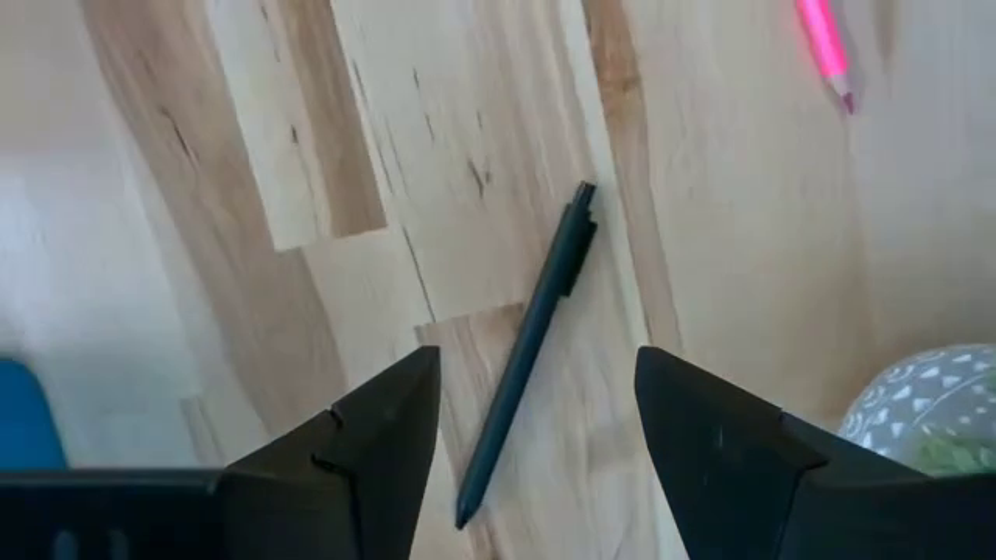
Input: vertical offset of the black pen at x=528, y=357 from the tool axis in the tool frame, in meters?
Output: down: 0.037 m
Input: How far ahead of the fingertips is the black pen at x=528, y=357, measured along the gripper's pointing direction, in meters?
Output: 0.077 m
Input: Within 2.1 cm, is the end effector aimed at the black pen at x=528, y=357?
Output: nope
